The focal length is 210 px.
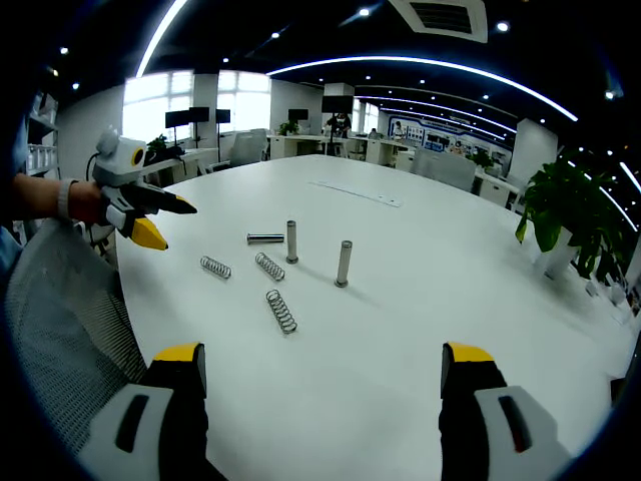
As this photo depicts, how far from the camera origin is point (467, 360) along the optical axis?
0.233 feet

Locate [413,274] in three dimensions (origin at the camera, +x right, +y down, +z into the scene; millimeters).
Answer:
(128, 38, 286)

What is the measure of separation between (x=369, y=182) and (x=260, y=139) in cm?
221.1

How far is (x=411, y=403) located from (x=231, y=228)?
1.236ft

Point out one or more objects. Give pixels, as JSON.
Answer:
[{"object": "potted green plant", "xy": [566, 214]}]

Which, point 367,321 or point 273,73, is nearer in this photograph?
point 367,321

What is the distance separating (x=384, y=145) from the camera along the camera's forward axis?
4682 mm

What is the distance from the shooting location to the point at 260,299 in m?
0.230

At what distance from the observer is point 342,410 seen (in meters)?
0.130

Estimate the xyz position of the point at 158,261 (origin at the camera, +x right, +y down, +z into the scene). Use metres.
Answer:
(-0.267, 0.021, 0.264)

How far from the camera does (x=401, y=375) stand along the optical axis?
0.157m

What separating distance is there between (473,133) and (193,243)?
7.900 m

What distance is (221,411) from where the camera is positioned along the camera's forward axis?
11.5 cm

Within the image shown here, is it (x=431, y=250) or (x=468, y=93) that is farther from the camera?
(x=468, y=93)

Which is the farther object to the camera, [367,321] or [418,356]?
[367,321]

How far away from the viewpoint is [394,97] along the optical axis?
525.1cm

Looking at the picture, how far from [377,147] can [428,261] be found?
16.702ft

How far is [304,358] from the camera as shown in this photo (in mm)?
172
